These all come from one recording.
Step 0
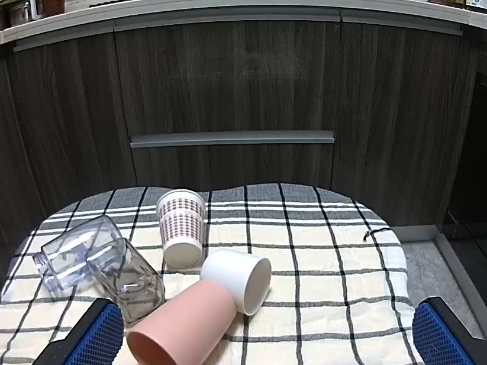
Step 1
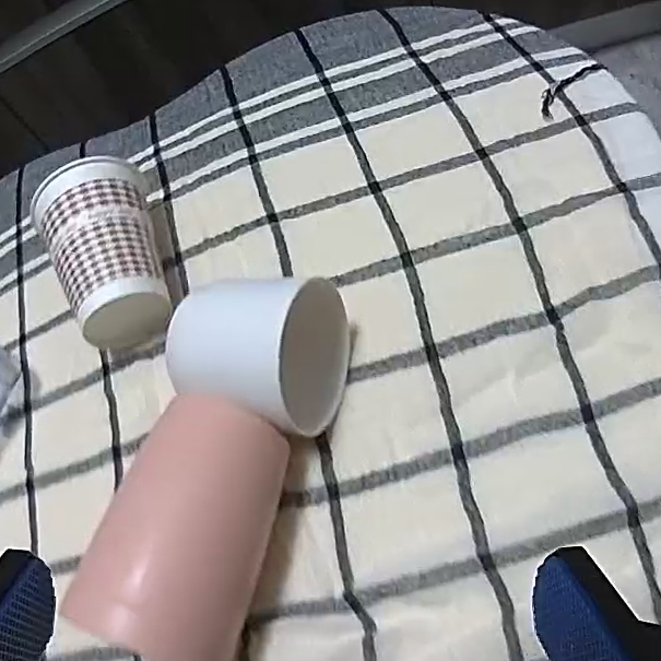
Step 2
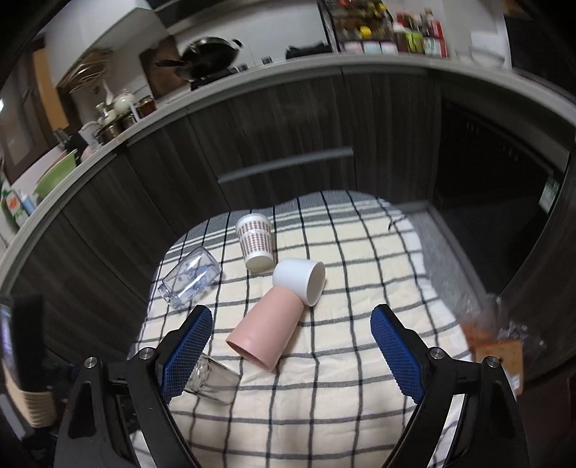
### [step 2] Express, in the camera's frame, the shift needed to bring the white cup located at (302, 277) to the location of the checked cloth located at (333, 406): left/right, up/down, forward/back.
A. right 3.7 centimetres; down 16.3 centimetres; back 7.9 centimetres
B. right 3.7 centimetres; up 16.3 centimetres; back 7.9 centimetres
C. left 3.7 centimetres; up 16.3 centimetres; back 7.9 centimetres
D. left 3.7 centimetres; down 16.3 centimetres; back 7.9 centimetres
A

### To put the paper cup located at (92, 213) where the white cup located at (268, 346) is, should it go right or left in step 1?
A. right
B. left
A

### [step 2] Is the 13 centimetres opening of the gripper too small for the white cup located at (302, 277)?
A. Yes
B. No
B

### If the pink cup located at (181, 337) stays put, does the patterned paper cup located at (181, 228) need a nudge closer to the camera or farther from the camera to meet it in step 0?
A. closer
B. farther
A

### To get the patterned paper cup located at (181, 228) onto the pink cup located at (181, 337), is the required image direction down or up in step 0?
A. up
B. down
B

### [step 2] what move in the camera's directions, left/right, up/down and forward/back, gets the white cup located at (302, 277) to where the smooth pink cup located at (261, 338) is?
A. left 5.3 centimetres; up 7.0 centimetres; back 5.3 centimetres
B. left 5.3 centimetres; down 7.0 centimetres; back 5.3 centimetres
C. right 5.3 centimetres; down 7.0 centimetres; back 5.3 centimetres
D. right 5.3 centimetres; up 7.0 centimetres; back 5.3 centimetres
B

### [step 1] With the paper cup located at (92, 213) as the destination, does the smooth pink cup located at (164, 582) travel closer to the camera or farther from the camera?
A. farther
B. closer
A

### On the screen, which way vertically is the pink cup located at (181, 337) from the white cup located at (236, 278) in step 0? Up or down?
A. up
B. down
B

